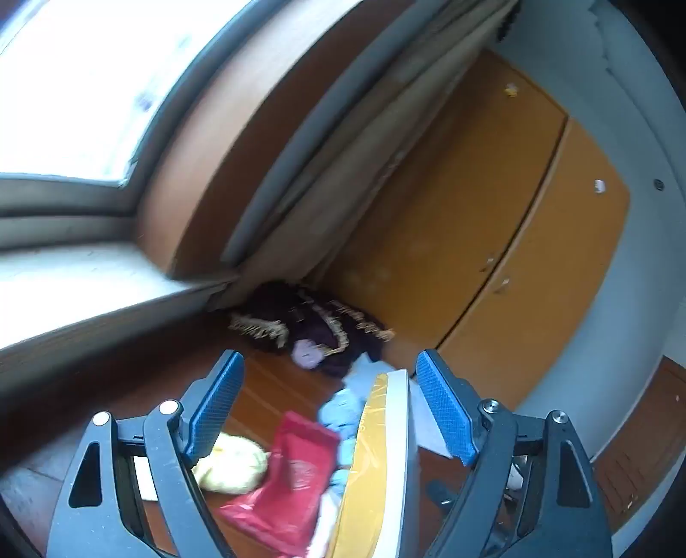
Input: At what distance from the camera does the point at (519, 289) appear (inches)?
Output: Approximately 24.1 in
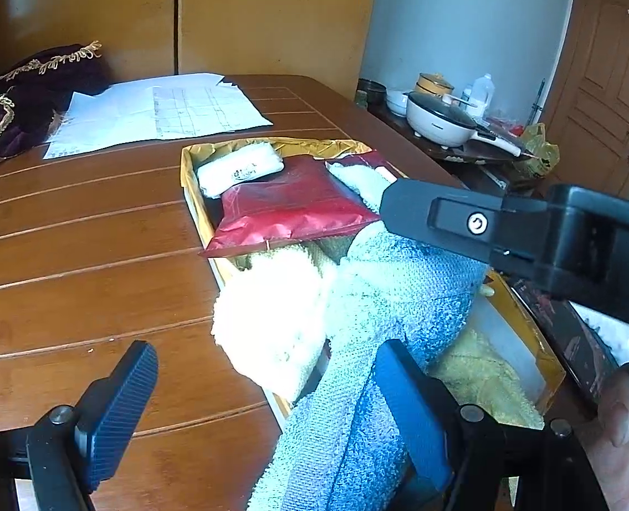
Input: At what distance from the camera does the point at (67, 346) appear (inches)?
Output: Approximately 6.4 in
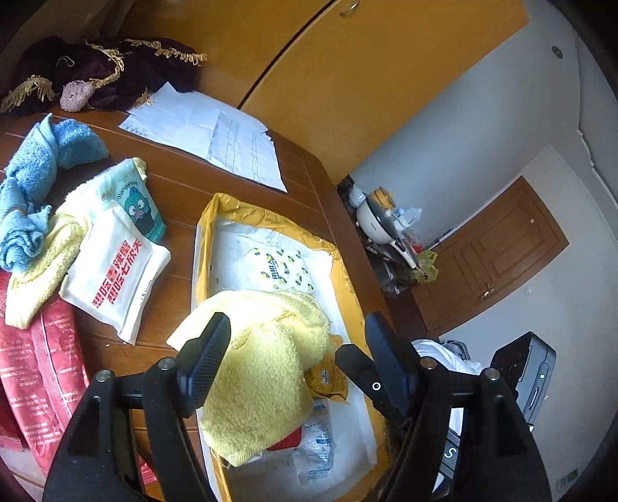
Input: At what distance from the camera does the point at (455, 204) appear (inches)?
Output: Approximately 78.7 in
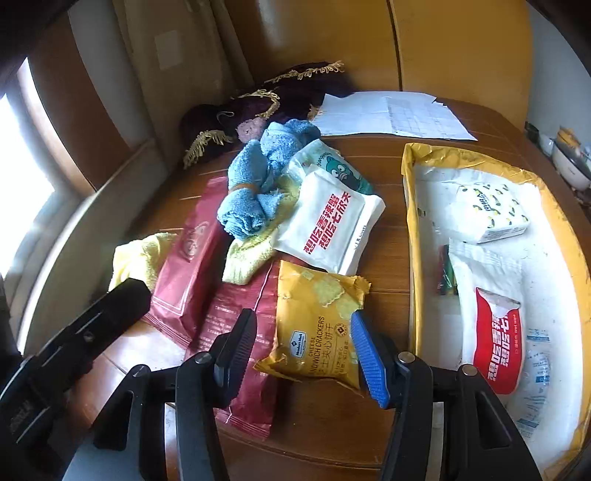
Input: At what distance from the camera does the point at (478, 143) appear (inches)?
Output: Approximately 10.1 in
